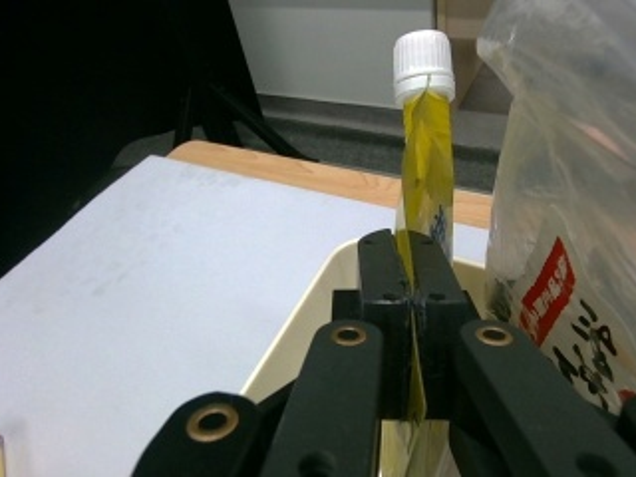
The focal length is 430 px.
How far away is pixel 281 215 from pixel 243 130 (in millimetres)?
1260

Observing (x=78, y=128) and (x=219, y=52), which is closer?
(x=219, y=52)

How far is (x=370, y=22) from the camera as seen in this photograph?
4.275 ft

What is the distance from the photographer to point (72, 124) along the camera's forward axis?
1392mm

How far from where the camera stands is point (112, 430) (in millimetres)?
311

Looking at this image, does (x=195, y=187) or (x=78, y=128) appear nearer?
(x=195, y=187)

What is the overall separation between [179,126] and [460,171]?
92.5cm

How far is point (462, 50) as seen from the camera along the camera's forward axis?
1.426 m

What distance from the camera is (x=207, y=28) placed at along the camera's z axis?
126.7 centimetres

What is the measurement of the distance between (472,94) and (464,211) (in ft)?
4.491

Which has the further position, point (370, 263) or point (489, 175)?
point (489, 175)

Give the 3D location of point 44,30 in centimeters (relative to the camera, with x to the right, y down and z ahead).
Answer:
(-73.9, -56.6, 123.7)

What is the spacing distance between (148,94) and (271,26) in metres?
0.485

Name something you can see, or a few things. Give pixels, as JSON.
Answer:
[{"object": "yellow pouch", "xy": [426, 150]}]

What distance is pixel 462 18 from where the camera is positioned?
1185 mm

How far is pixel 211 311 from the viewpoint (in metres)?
0.363

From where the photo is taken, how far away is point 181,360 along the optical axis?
0.337m

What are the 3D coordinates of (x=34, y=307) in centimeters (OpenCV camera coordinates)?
(-25.7, 6.3, 41.5)
